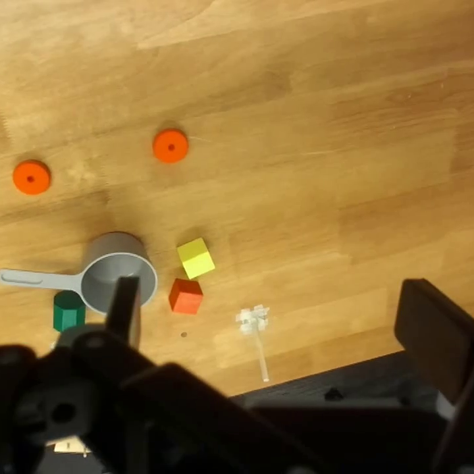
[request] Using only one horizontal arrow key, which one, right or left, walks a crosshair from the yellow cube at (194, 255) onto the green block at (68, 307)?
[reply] left
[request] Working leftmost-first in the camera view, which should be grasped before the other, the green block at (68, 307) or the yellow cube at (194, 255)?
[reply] the green block
